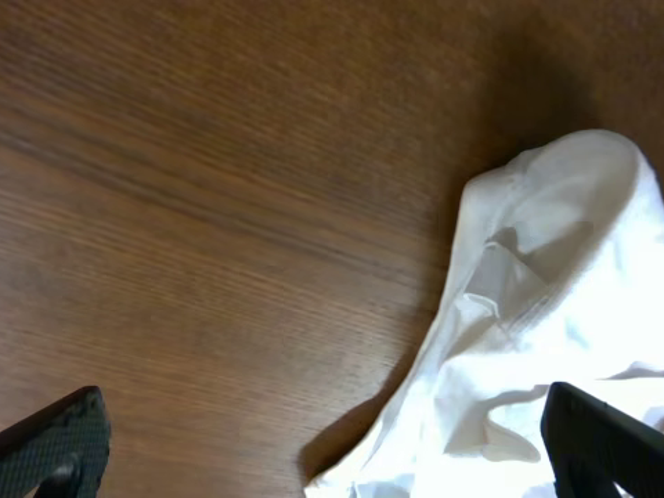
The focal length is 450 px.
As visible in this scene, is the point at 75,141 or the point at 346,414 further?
the point at 346,414

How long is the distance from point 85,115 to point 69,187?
2.5 centimetres

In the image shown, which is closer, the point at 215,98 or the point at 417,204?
the point at 215,98

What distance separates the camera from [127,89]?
0.145 m

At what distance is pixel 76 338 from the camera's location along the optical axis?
0.167 metres

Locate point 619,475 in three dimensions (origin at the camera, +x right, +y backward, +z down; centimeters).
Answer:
(4.6, -7.2, 3.7)

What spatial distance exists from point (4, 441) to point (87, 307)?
4.07 inches

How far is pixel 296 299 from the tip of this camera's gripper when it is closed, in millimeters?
89

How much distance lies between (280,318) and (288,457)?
72 mm

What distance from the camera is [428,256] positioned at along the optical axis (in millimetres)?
189

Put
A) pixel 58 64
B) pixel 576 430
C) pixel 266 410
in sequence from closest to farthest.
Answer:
pixel 576 430 < pixel 58 64 < pixel 266 410

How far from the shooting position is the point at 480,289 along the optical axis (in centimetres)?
18.5

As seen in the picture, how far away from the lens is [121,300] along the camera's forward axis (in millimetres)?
166

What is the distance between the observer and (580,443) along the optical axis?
0.270 feet

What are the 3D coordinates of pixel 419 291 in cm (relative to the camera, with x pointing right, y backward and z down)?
(3.8, -19.4, 1.8)

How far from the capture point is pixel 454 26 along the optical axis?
162 millimetres

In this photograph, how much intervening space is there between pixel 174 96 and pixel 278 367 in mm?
113

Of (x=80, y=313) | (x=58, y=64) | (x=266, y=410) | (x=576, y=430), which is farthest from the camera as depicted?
(x=266, y=410)

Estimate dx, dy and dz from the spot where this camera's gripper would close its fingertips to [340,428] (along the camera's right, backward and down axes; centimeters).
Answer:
(0.5, -11.3, 4.9)

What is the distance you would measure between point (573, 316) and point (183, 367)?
156mm

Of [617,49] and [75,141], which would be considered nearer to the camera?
[75,141]

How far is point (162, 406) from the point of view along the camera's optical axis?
0.184 metres

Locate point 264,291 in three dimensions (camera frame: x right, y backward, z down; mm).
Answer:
(-27, -178, 17)

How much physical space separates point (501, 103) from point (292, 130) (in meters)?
0.083

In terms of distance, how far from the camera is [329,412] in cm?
20.4

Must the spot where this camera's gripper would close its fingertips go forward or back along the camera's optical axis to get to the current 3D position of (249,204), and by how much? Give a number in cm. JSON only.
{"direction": "forward", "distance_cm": 7.1}

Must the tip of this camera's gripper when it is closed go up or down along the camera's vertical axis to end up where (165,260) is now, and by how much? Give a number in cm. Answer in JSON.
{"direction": "up", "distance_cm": 3.0}
